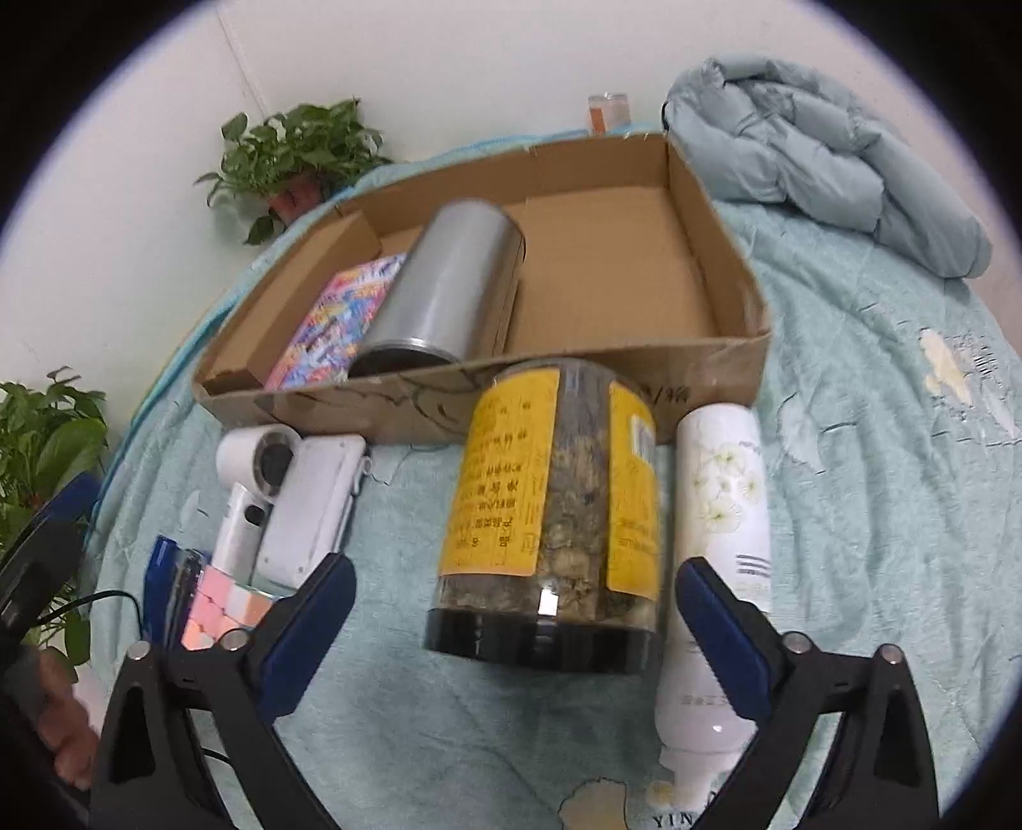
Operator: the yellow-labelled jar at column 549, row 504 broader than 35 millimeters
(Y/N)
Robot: Y
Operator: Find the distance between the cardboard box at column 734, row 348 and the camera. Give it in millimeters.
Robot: 127 millimeters.
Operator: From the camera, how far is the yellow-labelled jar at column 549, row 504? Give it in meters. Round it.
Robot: The depth is 0.11 meters.
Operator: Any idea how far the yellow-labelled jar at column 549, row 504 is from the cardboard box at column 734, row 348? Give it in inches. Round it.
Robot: Somewhere around 4 inches.
